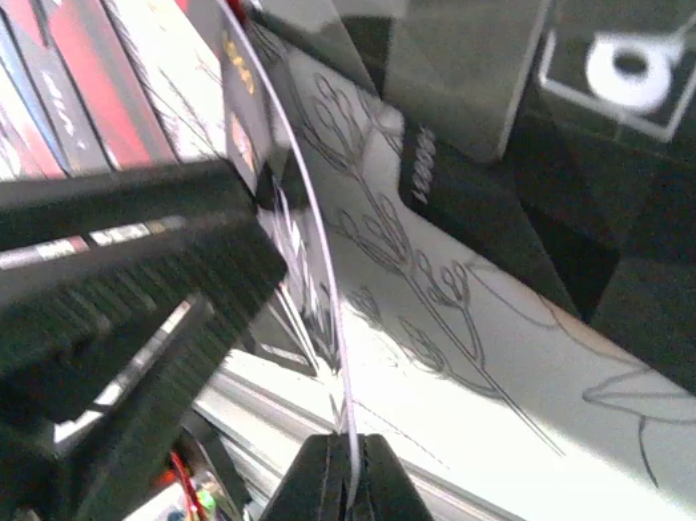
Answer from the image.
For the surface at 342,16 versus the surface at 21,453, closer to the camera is the surface at 342,16.
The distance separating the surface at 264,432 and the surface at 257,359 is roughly 54 mm.
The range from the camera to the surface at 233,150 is 124 mm.
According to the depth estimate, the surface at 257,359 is 186 mm from the camera.
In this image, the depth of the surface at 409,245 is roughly 94 mm.
